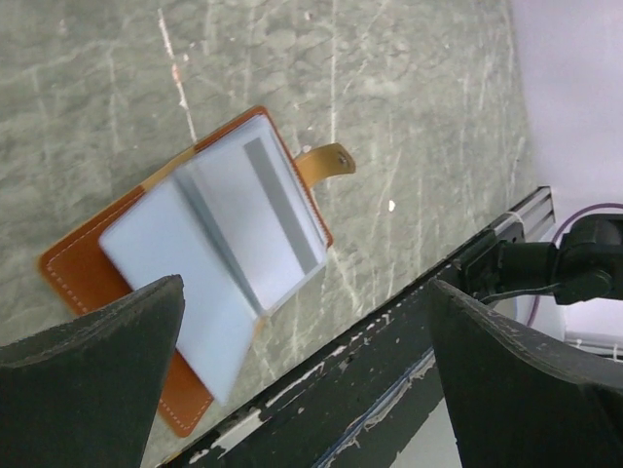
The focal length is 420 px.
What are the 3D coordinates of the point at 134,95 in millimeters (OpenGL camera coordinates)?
(-86, 67, -205)

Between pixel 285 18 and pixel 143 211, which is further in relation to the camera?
pixel 285 18

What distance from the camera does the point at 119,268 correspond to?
0.519 feet

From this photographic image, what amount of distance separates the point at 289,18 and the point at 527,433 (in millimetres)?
280

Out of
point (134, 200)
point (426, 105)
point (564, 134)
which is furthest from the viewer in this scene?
point (564, 134)

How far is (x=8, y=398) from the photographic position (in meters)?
0.067

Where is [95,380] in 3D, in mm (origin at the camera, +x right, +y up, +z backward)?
(-47, -32, -93)

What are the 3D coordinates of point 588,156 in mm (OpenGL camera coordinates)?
(444, 124, -659)

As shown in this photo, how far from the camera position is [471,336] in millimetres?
104

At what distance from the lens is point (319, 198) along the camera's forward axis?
0.297 metres

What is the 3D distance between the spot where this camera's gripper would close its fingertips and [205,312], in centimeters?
7.1

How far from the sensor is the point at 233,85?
0.809 feet

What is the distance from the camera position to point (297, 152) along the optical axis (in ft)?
0.928

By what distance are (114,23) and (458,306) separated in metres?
0.198

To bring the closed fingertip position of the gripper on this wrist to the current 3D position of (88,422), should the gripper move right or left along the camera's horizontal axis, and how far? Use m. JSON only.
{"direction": "left", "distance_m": 0.045}

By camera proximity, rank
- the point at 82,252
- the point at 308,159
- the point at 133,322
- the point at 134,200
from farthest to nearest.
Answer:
the point at 308,159, the point at 134,200, the point at 82,252, the point at 133,322

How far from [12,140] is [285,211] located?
133 millimetres

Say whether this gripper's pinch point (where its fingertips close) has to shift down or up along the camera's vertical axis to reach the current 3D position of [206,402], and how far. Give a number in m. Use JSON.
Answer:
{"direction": "down", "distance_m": 0.063}

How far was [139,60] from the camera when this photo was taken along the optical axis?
207mm

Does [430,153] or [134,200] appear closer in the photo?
[134,200]

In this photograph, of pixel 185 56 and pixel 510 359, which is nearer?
pixel 510 359

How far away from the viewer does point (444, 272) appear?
0.422 meters

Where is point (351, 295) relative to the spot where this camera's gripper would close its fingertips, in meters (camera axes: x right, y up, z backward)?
(0.033, -0.028, -0.168)

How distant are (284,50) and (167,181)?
0.133 meters

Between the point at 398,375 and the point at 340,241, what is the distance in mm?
135

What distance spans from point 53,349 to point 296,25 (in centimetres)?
26.5

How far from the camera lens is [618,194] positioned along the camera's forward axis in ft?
2.123
